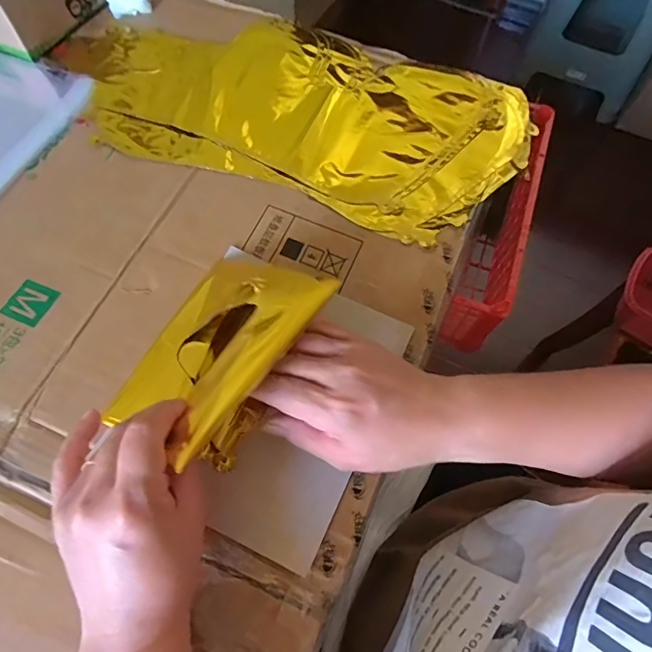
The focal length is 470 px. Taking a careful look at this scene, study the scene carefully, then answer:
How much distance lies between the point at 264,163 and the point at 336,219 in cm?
8.8

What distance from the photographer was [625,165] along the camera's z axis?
5.515 feet

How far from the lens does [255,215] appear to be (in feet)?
1.336

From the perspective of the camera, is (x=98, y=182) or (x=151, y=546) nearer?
(x=151, y=546)

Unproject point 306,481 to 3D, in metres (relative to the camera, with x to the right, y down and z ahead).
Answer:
(-0.014, 0.107, 0.322)

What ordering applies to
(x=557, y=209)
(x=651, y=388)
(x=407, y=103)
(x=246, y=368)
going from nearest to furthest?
(x=246, y=368), (x=651, y=388), (x=407, y=103), (x=557, y=209)

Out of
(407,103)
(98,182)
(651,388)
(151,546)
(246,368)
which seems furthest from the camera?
(407,103)

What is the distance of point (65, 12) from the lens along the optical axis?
0.494 m

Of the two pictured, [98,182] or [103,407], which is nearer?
[103,407]

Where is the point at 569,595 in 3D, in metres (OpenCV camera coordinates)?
(0.118, 0.130, 0.226)

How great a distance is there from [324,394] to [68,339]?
0.690 feet

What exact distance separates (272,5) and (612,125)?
1.239 meters

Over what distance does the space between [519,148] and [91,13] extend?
0.480 meters

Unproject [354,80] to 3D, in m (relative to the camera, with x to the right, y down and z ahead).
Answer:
(0.030, -0.255, 0.492)

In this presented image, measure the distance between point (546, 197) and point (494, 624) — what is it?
5.948ft

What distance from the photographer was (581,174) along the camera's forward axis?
1.720m

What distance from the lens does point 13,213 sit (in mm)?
401

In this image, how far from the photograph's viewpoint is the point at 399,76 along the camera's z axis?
0.486 metres

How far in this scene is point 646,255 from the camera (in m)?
0.760

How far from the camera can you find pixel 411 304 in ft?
1.249

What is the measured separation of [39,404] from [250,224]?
0.690 feet

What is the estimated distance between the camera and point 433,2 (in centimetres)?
182.8
